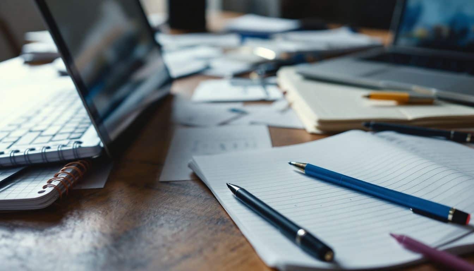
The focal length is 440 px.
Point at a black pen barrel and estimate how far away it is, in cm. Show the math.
Location: (420, 131)
Opposite edges: (363, 123), (473, 138)
Size in the image = √((473 − 363)² + (138 − 123)²) = 111 px
Physical size ≈ 13.7 cm
Depth = focal length × physical size / size in the image = 440 × 13.7 / 111 = 54.3 cm
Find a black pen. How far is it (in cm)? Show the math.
Location: (284, 225)
Opposite edges: (227, 184), (332, 259)
Size in the image = √((332 − 227)² + (259 − 184)²) = 129 px
Physical size ≈ 10.9 cm
Depth = focal length × physical size / size in the image = 440 × 10.9 / 129 = 37.2 cm
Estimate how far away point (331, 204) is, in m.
0.416
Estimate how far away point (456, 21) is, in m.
0.794
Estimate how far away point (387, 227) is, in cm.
38.6
